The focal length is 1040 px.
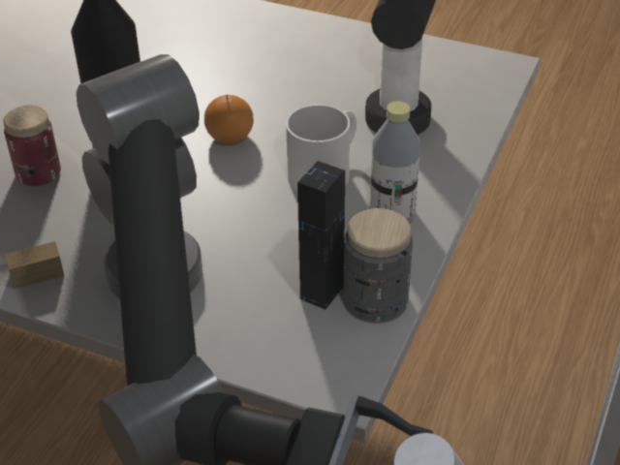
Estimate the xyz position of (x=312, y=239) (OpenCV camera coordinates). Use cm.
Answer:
(0.3, 0.9, 127.0)

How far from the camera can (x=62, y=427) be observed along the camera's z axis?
2045 millimetres

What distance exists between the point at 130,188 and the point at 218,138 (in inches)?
18.46

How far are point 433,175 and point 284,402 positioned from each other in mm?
475

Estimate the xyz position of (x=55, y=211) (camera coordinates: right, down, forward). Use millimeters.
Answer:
(-366, -30, 1492)

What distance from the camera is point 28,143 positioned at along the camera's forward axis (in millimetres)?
1477

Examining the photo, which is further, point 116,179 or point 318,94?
point 318,94

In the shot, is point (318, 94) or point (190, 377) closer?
point (190, 377)

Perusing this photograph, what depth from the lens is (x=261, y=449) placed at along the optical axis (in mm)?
1005

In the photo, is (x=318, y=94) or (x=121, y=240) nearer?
(x=121, y=240)

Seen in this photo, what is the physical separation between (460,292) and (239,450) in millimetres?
1360

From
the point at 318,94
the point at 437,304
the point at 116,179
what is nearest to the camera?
the point at 116,179

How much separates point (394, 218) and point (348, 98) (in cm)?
46.4

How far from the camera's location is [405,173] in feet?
4.568

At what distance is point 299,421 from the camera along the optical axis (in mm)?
1022

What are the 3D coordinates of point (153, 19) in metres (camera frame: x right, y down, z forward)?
(-0.285, -0.387, 1.887)

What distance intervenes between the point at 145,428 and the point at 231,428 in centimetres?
8.4

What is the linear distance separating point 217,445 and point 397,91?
732mm

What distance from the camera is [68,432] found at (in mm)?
2036

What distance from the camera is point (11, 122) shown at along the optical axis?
4.844ft

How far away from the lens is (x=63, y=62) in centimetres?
178.4

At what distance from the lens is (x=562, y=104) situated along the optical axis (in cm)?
284.4

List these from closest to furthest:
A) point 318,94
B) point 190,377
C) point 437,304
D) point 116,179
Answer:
point 190,377
point 116,179
point 318,94
point 437,304
